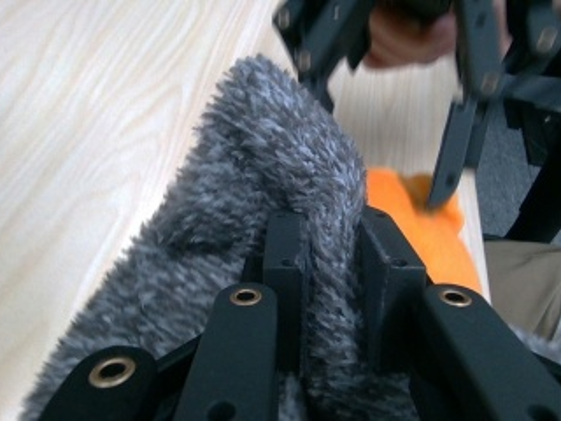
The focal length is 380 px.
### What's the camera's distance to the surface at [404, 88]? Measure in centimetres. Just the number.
32.4

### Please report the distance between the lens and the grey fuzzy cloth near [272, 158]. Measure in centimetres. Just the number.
9.0

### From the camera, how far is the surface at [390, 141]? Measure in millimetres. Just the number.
287

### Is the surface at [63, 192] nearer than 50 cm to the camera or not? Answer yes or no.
yes

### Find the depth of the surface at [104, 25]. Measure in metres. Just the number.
0.350

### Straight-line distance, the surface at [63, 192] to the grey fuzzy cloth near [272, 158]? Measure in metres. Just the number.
0.204

